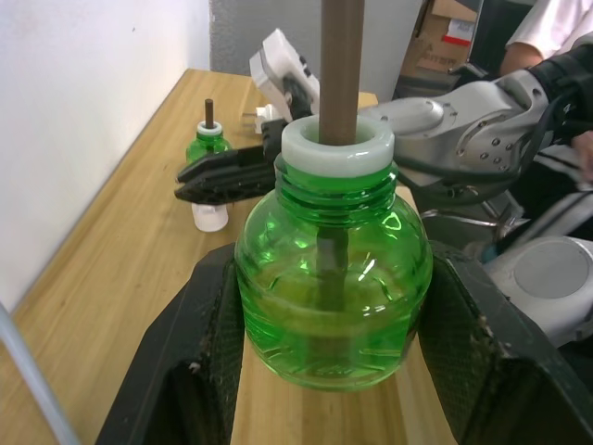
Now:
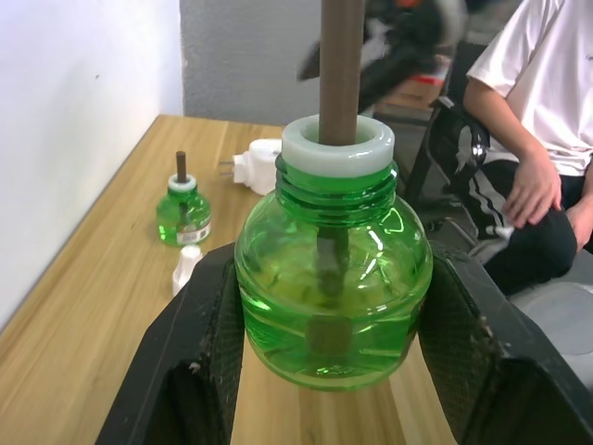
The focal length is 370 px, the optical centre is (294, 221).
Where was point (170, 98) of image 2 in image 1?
[198, 53]
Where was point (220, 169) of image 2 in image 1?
[244, 120]
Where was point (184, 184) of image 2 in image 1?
[212, 129]
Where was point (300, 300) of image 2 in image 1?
moved
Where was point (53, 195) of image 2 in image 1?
[96, 136]
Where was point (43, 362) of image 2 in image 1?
[95, 270]
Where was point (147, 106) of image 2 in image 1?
[177, 59]
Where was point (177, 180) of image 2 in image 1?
[205, 126]
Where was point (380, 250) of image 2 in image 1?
moved
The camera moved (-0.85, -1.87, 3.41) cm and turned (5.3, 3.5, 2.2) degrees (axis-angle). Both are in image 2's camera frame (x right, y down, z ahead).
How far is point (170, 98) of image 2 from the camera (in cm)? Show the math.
Same point in image 1: (198, 53)
Lens distortion: small
Corrected for the turn = (198, 53) rotated by (-5.3, -3.5, -2.2) degrees = (172, 94)
Disparity in y = 94 - 98 = -4 px, too small to triangulate
Depth: about 62.4 cm
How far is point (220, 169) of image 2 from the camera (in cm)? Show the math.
Same point in image 1: (244, 120)
Lens distortion: small
Corrected for the turn = (244, 120) rotated by (-5.3, -3.5, -2.2) degrees = (219, 158)
Disparity in y = 158 - 169 = -11 px
Pixels from centre = 158 - 221 = -63 px
Depth = (focal length * move down - pixels from centre * move ahead) / disparity = (370 * (-1.87) - (-63) * 3.41) / (-11) = (-691.9 - (-214.83)) / (-11) = -477.07 / (-11) = 43.4 cm
